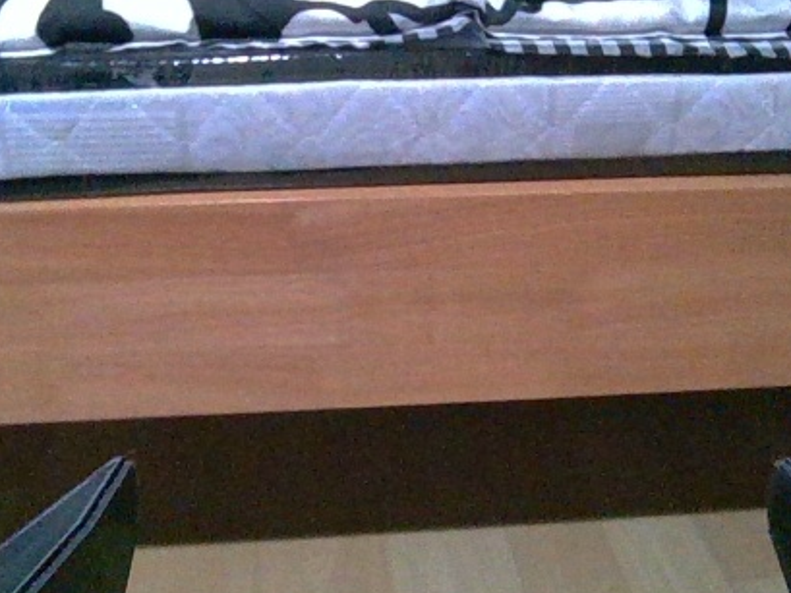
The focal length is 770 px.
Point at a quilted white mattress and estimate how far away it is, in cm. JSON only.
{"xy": [443, 122], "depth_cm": 47.1}
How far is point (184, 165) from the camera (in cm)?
46.4
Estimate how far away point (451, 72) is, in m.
0.472
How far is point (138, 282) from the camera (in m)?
0.469
